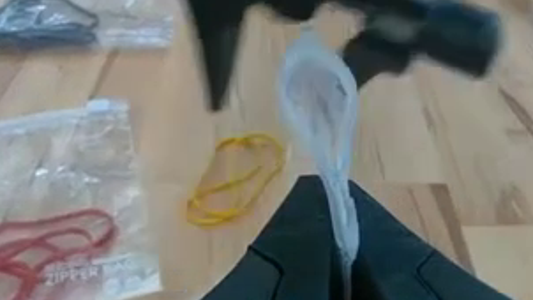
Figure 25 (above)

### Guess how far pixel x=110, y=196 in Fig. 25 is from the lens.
around 316 mm

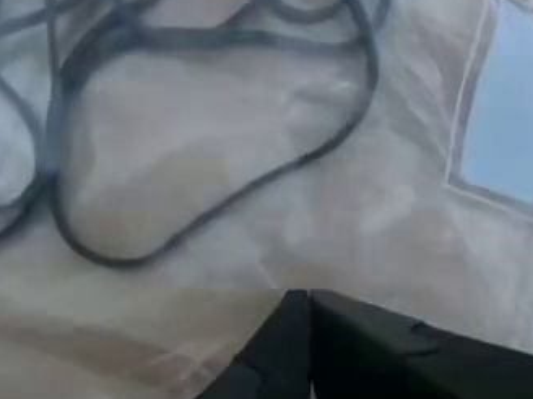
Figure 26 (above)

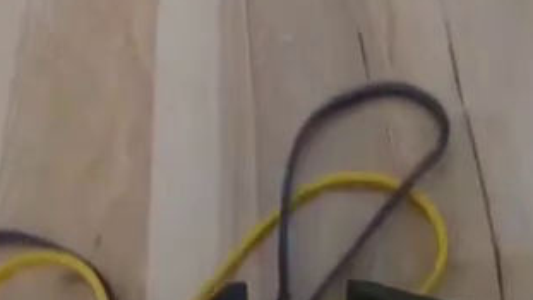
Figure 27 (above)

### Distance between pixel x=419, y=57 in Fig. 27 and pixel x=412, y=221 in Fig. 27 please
around 45 mm

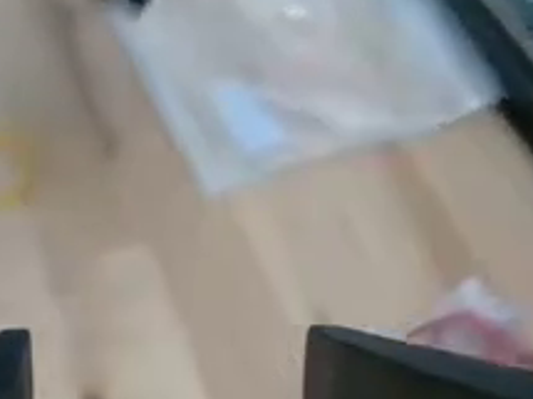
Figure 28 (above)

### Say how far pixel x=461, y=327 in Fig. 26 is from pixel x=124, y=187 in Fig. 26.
around 80 mm

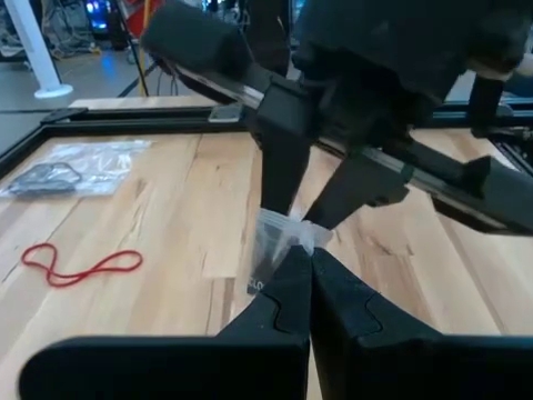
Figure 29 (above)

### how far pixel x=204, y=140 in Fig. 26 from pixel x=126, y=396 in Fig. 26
around 55 mm

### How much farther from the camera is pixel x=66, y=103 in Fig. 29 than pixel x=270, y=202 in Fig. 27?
2922 mm

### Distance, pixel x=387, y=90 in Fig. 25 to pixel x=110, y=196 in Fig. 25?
around 194 mm

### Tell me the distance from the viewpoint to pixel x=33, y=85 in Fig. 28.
around 369 mm

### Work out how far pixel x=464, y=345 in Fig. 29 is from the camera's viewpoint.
around 34 mm

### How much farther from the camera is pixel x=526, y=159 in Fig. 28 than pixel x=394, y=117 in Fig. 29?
250 mm

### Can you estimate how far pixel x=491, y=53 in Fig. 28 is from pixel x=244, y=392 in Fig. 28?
around 211 mm

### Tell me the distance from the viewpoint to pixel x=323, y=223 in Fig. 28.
around 356 mm

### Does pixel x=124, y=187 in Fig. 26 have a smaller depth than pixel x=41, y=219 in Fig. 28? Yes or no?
yes

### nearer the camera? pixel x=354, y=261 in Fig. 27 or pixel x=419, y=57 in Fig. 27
pixel x=354, y=261 in Fig. 27

